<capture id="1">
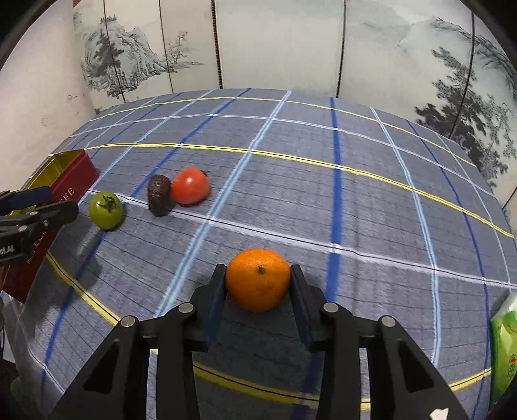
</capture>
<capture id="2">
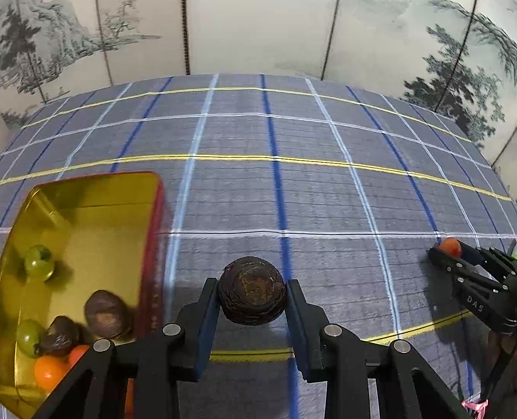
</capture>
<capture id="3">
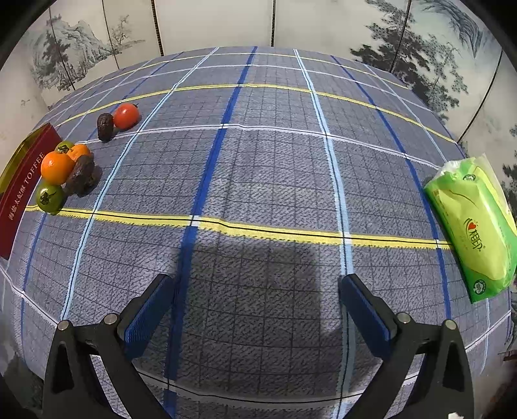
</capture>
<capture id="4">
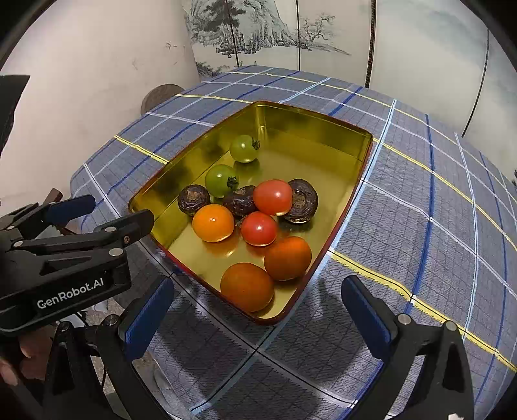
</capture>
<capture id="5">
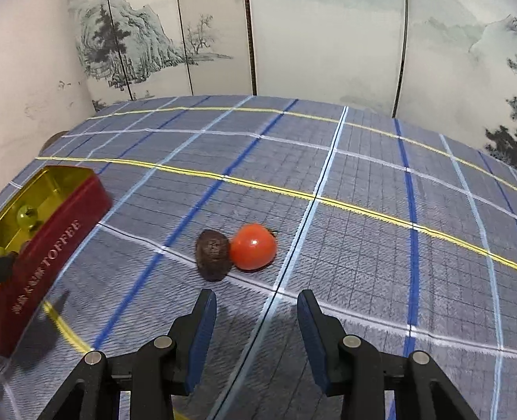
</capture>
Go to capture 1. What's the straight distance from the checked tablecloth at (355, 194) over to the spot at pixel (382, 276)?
Approx. 8.8 centimetres
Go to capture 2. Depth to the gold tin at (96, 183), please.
Approx. 19.6 centimetres
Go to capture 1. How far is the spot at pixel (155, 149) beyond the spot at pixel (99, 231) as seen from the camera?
Approx. 9.0 centimetres
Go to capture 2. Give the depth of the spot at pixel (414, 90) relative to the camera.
Approx. 67.9 centimetres
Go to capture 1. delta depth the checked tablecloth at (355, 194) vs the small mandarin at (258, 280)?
Approx. 8.1 centimetres
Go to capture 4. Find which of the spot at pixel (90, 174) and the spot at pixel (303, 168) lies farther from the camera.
The spot at pixel (90, 174)
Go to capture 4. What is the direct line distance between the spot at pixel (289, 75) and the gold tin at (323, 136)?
Approx. 38.7 centimetres
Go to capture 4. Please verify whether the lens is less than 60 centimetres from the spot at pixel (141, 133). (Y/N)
Y
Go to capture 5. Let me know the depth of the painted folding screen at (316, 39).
Approx. 60.6 centimetres
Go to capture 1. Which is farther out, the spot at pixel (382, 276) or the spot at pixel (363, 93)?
The spot at pixel (363, 93)
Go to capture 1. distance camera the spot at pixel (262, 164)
Approx. 21.1 centimetres
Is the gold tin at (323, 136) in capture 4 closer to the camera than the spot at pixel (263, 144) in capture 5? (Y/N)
Y
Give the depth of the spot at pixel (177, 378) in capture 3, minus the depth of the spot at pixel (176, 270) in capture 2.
-11.0 centimetres
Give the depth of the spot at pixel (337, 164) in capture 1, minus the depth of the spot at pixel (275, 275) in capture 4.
6.7 centimetres
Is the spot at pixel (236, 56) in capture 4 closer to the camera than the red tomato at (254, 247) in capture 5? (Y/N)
N
